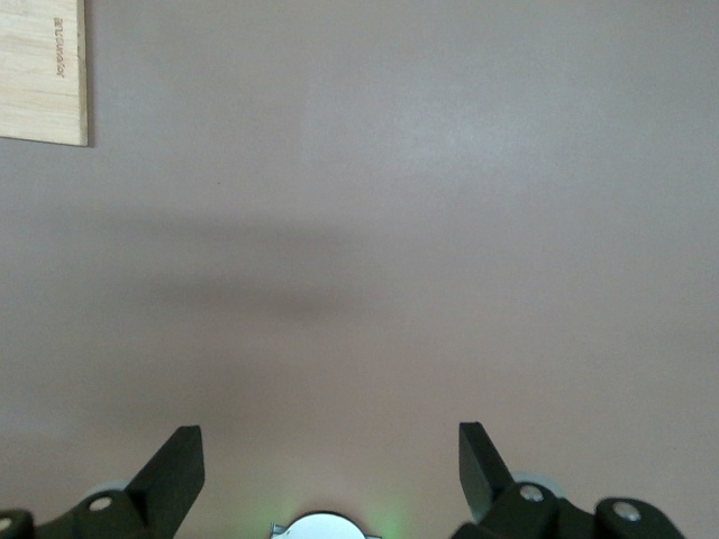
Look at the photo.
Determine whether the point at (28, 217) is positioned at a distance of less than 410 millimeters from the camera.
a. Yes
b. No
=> b
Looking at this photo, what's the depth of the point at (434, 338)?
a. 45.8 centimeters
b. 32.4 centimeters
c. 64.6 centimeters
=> c
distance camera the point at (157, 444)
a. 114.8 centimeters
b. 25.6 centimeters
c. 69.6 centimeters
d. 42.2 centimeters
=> c
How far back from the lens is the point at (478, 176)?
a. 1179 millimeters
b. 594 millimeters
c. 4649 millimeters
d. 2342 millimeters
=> b
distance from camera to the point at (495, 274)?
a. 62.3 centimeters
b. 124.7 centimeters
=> a
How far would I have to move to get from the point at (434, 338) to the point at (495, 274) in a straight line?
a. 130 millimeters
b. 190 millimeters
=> a
